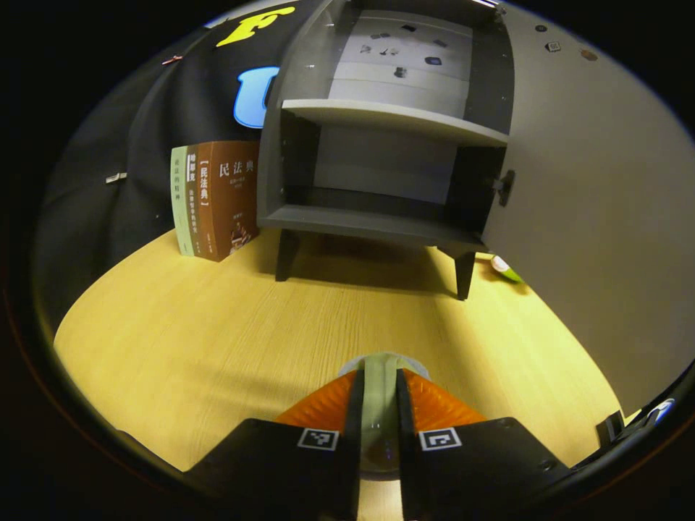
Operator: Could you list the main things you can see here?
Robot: Cabinet, books, table, dark cloth, gripper holding something
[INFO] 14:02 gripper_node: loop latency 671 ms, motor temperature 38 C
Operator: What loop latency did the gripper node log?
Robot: 671 ms
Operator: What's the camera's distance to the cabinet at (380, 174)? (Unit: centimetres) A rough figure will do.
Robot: 51 cm
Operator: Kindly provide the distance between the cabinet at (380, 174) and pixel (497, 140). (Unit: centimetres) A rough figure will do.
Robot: 30 cm
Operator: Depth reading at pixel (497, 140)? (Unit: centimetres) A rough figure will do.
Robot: 24 cm
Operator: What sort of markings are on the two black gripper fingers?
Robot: Each finger has a square black-and-white marker, like a simple barcode tag.
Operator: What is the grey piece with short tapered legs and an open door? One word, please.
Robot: Cabinet
